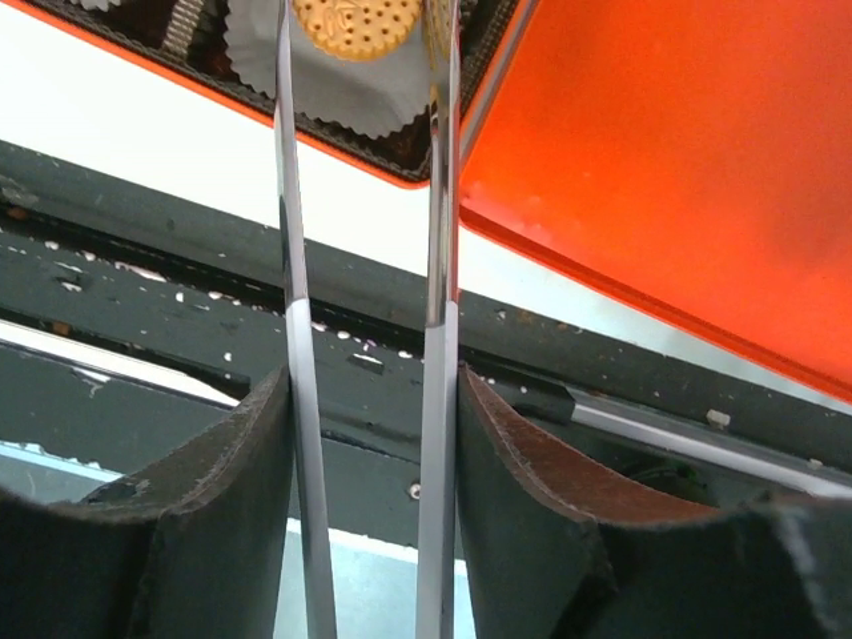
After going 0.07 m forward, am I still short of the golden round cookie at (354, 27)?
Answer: yep
